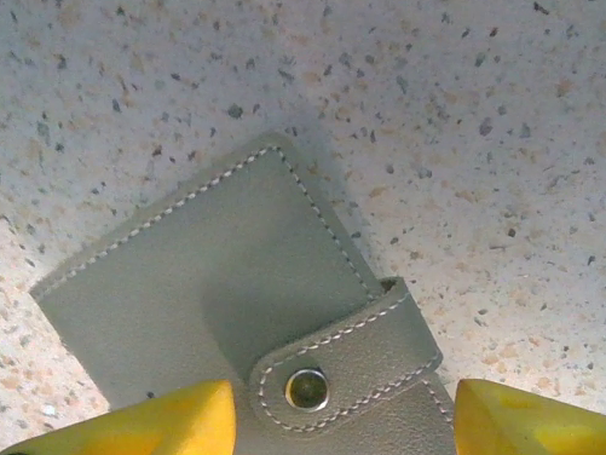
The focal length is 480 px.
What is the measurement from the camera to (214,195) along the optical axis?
10.9cm

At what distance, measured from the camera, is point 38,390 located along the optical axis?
14.0 centimetres

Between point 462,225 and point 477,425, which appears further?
point 462,225

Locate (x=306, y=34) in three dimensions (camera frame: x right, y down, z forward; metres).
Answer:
(0.001, -0.047, 0.116)

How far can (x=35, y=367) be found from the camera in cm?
13.9

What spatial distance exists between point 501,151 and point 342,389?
69 millimetres

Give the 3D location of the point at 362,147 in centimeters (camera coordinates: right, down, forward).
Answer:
(1.5, -2.0, 11.9)

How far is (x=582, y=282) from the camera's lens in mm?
118

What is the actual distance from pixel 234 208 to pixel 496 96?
0.069m

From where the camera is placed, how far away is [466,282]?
0.121 metres

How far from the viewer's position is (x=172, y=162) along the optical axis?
0.125 m

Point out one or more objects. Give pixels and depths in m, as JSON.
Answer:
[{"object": "closed card holder", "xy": [226, 284], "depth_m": 0.109}]

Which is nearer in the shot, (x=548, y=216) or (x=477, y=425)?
(x=477, y=425)

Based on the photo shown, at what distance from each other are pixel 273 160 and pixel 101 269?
0.048 m

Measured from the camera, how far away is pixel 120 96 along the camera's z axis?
0.124 meters

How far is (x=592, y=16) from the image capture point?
0.107 metres

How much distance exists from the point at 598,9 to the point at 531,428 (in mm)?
98
